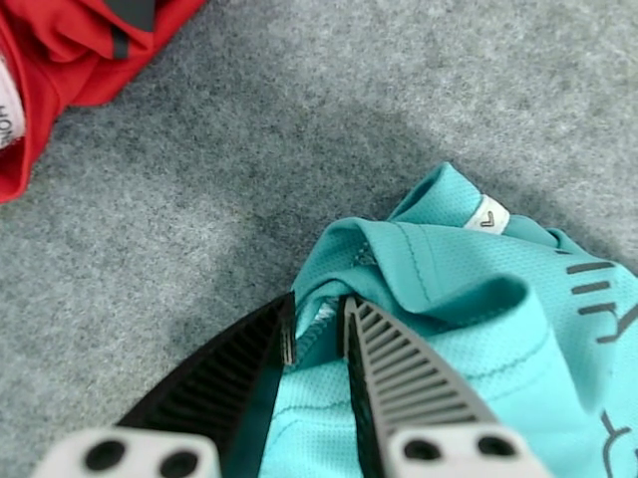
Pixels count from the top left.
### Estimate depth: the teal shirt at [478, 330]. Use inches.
About 4.8 in

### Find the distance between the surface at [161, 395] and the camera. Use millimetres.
About 86 mm

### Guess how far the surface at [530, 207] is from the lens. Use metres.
About 0.151 m

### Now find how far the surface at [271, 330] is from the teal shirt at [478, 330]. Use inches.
About 2.2 in

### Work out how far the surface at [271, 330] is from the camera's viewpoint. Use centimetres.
About 11.5 cm

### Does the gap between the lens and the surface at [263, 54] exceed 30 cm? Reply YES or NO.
NO

